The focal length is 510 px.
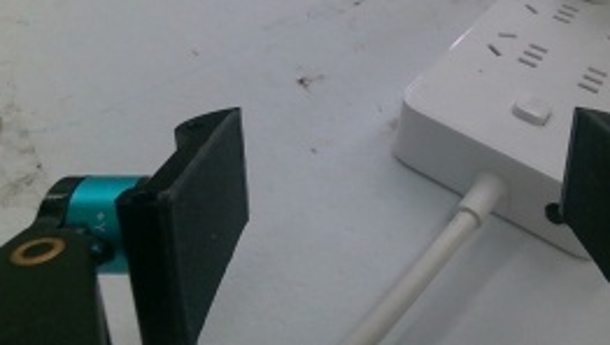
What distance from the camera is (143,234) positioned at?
0.079m

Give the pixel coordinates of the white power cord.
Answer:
(415, 287)

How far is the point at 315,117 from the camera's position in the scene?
220 mm

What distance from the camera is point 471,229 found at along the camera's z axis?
16.2 centimetres

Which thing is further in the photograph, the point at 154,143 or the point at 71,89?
the point at 71,89

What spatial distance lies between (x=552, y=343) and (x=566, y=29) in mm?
137

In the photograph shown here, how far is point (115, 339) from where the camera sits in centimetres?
15.4

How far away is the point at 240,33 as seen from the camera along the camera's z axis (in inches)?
10.32

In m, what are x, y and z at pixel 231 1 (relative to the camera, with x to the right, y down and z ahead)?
(-0.041, -0.096, 0.284)

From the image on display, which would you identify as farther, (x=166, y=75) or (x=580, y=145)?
(x=166, y=75)

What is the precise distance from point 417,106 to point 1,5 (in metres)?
0.239

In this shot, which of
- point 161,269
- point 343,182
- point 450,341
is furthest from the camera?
point 343,182

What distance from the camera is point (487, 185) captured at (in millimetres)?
168

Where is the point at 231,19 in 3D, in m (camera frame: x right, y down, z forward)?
(-0.039, -0.082, 0.271)

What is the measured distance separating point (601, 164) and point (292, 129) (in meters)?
0.139

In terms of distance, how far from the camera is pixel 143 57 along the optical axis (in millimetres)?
251

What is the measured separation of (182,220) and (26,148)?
0.161m

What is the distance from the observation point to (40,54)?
0.254 m
